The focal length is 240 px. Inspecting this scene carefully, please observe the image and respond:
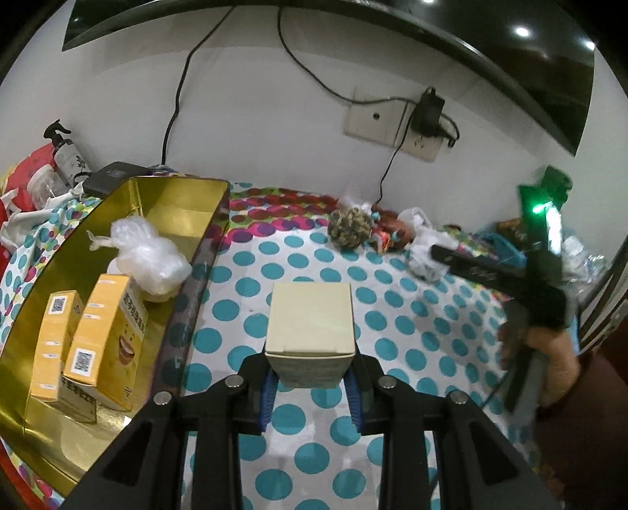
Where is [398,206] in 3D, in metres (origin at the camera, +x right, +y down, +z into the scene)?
(0.168, -0.122, 0.420)

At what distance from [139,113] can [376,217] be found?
1.438ft

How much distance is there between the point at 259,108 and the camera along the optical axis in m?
0.30

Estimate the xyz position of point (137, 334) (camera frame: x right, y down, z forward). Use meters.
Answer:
(-0.130, 0.049, 0.144)

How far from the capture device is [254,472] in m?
0.11

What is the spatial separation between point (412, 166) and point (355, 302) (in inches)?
11.07

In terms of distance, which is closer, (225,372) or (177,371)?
(177,371)

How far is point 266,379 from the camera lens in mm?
83

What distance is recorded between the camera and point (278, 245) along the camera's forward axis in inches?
11.03

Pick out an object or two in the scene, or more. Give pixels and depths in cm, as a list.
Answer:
- plastic bag (145, 255): 13.0 cm
- cream carton (309, 334): 7.5 cm
- gold box (184, 188): 26.4 cm
- dotted cloth (392, 314): 23.9 cm

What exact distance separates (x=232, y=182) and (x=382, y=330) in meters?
0.33

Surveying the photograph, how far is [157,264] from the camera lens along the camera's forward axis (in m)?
0.13

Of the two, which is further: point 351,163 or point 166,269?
point 351,163

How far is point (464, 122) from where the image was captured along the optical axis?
29.4 centimetres

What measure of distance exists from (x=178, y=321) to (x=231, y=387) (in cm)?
8.9

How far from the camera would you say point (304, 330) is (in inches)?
2.98

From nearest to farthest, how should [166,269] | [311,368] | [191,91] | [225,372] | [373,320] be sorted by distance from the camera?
[311,368] → [166,269] → [225,372] → [373,320] → [191,91]

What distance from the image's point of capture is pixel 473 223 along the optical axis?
439 millimetres
